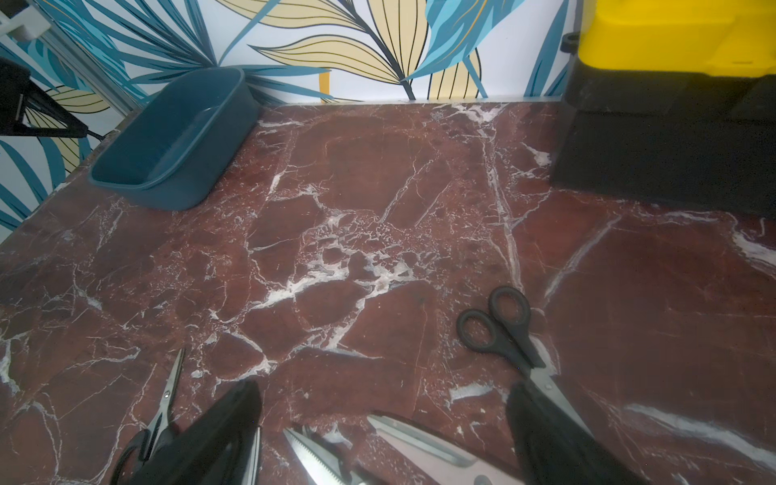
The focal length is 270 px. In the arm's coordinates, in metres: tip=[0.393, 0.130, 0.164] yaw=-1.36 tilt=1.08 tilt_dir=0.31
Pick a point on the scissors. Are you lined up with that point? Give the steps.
Scissors: pixel (507, 342)
Spot straight below the gripper: (416, 420)
Error right in the image ~ 0.078 m
Error up in the image ~ 0.050 m
Image right, in the arm's axes = (cos(yaw), sin(yaw)) = (cos(-1.36), sin(-1.36)) = (0.209, -0.978)
Image up, in the arm's axes = (-sin(yaw), cos(yaw)) = (0.978, 0.209)
Move = error right * image right + error up * image up = 0.078 * (0.209, -0.978) + 0.050 * (0.978, 0.209) = (0.065, -0.066) m
New position = tip + move = (0.393, 0.130) + (0.065, -0.066) = (0.458, 0.064) m
Distance to move = sqrt(0.065**2 + (-0.066)**2) = 0.093 m
Lined up (within 0.02 m)? 0.093 >= 0.02, so no
